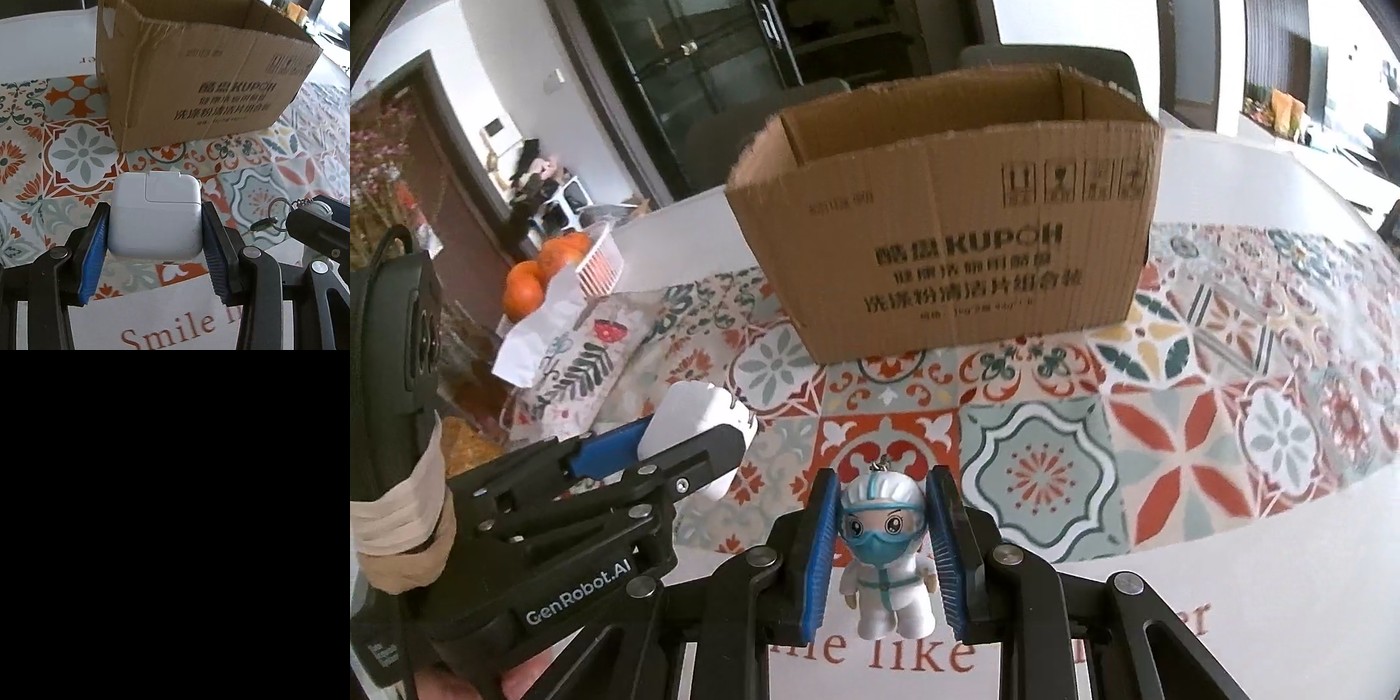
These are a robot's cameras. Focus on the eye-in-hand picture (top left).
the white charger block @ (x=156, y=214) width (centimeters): 4.3
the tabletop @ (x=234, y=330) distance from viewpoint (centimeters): 16.0
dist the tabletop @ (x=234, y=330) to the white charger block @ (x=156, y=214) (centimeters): 16.3
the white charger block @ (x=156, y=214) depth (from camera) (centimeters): 10.5
